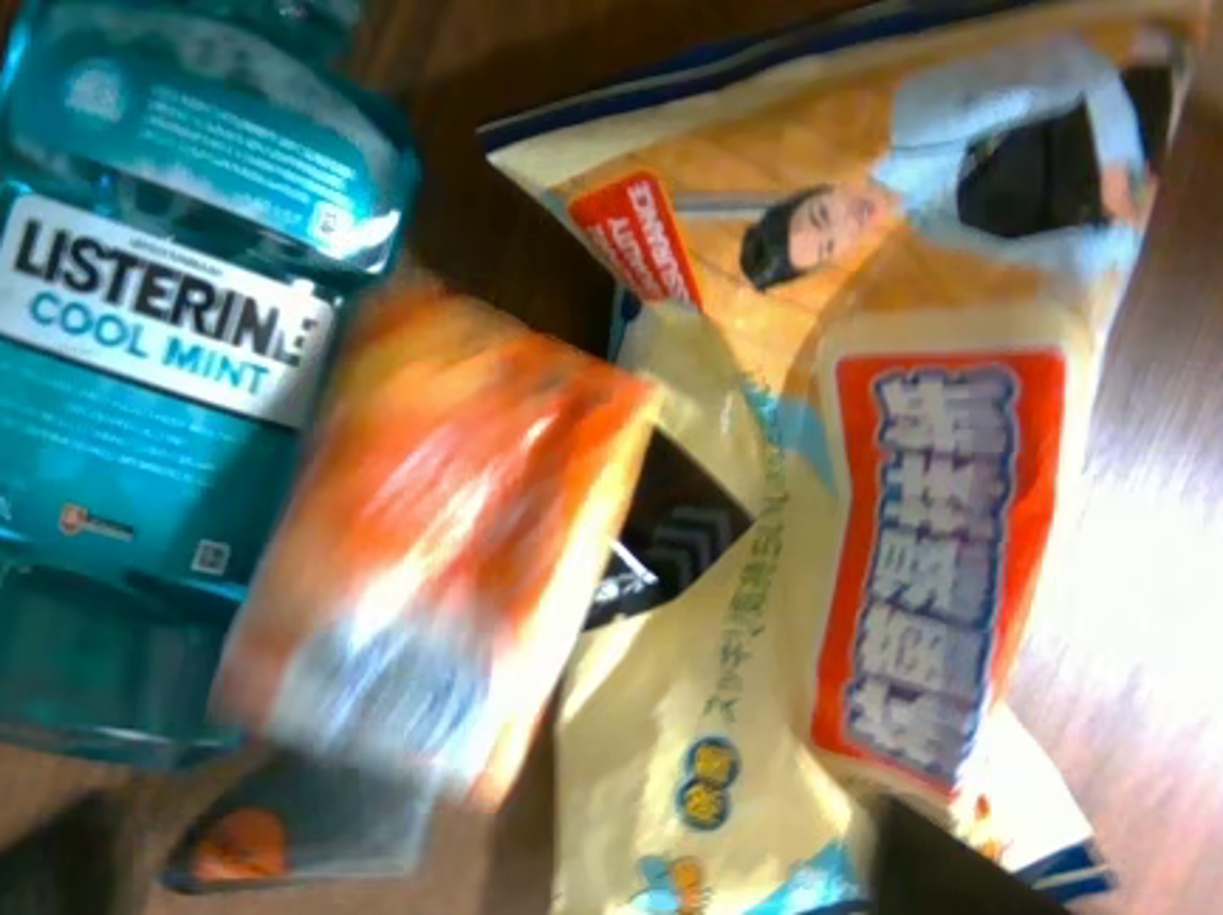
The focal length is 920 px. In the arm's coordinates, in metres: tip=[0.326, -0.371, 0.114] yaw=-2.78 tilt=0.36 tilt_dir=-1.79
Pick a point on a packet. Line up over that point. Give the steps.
Packet: pixel (410, 619)
Where the gripper would land: (408, 656)
Error right in the image ≈ 0.001 m
Error up in the image ≈ 0.007 m
Image right, in the arm's axes = (cos(yaw), sin(yaw)) = (cos(-2.78), sin(-2.78)) = (-0.935, -0.354)
Image up, in the arm's axes = (-sin(yaw), cos(yaw)) = (0.354, -0.935)
Move = error right × image right + error up × image up = 0.001 × (-0.935, -0.354) + 0.007 × (0.354, -0.935) = (0.002, -0.007) m
Target = tip + move = (0.326, -0.371) + (0.002, -0.007) = (0.328, -0.378) m
Length of the move = √(0.002² + (-0.007)²) = 0.007 m
Lined up to begin with (within 0.02 m)? 0.007 < 0.02, so yes
